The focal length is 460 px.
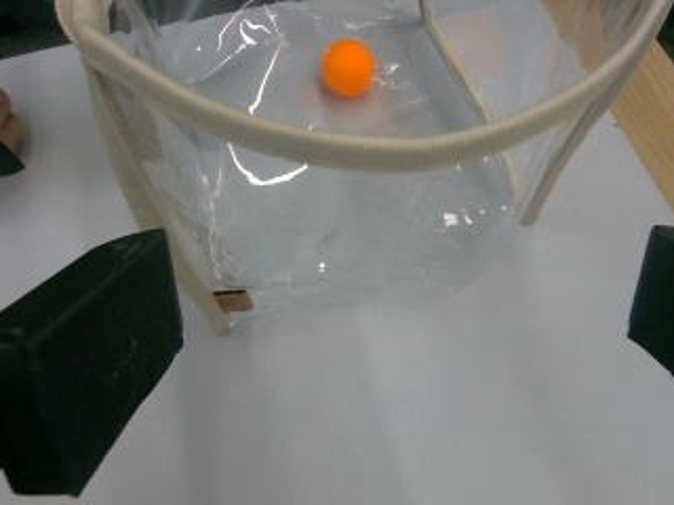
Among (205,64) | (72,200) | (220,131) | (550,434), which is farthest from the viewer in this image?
(205,64)

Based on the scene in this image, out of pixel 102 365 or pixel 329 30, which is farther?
pixel 329 30

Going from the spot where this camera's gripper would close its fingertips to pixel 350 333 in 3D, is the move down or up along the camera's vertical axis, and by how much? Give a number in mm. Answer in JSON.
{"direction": "down", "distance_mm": 46}

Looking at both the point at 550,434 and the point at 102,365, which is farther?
the point at 550,434

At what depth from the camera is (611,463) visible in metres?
0.26

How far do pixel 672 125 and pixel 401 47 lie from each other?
0.24 metres

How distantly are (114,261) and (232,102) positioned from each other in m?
0.32

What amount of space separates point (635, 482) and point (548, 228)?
0.17 meters

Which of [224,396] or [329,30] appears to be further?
[329,30]

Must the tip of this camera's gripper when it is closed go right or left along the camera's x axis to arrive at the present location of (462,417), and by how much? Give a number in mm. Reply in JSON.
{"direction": "right", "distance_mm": 59}

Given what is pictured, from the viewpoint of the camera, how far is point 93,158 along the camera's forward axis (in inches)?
13.89

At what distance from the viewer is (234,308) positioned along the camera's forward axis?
272 mm

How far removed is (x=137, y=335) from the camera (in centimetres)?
7.6

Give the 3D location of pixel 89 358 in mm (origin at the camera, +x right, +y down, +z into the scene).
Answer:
(-34, 15, 65)

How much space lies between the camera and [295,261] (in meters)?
0.31

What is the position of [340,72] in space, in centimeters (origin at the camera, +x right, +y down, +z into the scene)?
(0.3, -13.5, 34.4)

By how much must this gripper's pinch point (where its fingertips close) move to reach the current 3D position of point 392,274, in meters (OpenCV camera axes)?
(0.021, 0.008, 0.196)

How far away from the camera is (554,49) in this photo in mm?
371

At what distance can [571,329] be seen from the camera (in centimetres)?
28.8

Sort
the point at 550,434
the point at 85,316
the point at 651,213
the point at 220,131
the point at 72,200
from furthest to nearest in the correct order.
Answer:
the point at 72,200
the point at 651,213
the point at 550,434
the point at 220,131
the point at 85,316

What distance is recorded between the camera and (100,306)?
67mm

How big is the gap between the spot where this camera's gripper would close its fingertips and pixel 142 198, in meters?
0.11

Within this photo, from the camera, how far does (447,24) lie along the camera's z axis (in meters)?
0.39

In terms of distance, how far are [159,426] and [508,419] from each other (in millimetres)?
210

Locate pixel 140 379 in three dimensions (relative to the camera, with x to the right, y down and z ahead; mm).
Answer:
(-32, 21, 77)

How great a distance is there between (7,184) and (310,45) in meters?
0.25

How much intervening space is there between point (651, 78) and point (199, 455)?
0.46m
